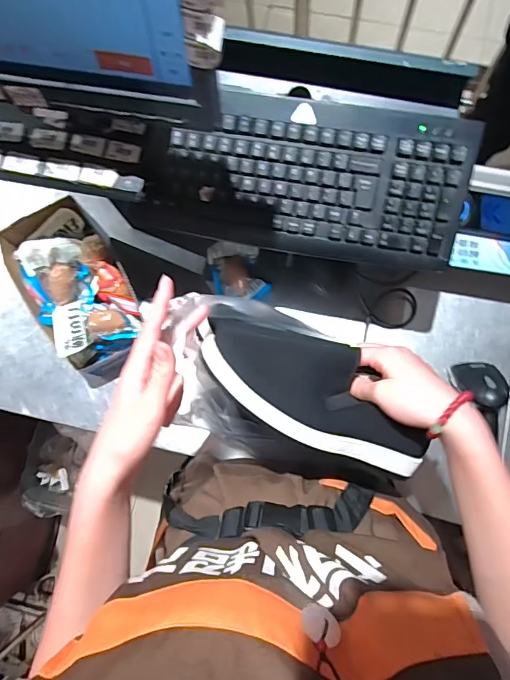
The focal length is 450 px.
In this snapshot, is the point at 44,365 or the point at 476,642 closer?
the point at 476,642

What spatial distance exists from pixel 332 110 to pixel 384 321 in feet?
1.01

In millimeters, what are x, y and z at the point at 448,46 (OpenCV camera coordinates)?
(587, -889, 1369)

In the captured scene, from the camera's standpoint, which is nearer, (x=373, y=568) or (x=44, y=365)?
(x=373, y=568)

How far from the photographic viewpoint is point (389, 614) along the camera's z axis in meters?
0.24

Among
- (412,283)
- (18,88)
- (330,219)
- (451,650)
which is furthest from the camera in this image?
(412,283)

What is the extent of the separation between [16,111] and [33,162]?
0.07m

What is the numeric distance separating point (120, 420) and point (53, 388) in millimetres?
414

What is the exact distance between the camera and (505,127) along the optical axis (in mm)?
1064

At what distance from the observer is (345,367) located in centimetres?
45.2

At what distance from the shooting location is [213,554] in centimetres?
34.5

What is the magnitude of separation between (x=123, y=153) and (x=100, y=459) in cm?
31.2

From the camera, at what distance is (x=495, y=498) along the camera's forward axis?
37.7cm

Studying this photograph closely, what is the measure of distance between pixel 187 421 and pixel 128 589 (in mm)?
164

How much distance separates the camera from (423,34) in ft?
4.46

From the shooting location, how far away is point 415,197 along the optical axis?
0.50 metres

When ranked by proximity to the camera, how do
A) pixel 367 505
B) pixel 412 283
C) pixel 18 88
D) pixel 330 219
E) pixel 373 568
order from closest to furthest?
1. pixel 373 568
2. pixel 18 88
3. pixel 367 505
4. pixel 330 219
5. pixel 412 283

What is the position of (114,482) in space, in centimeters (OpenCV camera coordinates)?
(-11.1, 11.2, 35.6)

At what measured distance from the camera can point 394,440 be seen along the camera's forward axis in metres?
0.45

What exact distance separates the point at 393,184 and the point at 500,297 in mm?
298

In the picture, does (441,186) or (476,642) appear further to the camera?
(441,186)

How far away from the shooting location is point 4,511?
3.983 ft

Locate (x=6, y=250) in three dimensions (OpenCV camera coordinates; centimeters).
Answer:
(-33.3, -12.0, 60.5)
